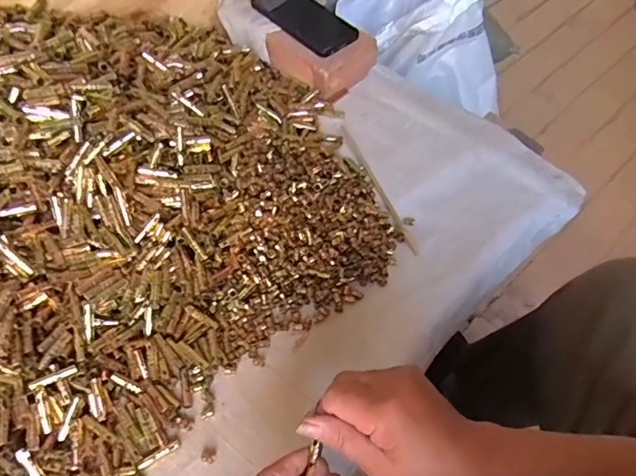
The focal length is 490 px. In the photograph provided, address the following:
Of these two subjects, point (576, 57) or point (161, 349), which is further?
point (576, 57)

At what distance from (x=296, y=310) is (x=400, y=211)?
177 millimetres

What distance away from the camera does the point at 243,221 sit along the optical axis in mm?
539

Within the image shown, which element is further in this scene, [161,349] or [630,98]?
[630,98]

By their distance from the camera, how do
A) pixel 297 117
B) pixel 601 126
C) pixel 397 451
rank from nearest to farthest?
1. pixel 397 451
2. pixel 297 117
3. pixel 601 126

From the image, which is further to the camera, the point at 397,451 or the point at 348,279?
the point at 348,279

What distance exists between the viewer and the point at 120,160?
52.0 cm

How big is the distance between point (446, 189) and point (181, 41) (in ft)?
1.33

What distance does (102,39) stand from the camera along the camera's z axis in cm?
57.6

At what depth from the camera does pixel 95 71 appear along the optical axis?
1.755 ft

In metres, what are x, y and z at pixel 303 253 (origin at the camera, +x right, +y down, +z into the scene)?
(-0.015, 0.018, 0.535)

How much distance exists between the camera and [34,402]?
441 mm

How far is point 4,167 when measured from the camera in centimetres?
47.8

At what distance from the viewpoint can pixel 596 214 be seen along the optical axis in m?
1.27

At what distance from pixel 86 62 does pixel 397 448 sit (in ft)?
1.60

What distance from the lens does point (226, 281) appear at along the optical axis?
53.0 centimetres

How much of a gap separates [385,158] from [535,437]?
387 mm

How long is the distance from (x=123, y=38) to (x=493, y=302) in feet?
3.00

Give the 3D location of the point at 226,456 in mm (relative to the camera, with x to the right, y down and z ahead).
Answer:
(-83, 200, 444)

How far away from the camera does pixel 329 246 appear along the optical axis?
0.54 m

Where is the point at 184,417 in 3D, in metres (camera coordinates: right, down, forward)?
(-0.127, 0.171, 0.466)

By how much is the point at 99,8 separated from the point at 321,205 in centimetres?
38.4

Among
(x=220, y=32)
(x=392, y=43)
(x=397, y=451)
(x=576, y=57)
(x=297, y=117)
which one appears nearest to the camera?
(x=397, y=451)
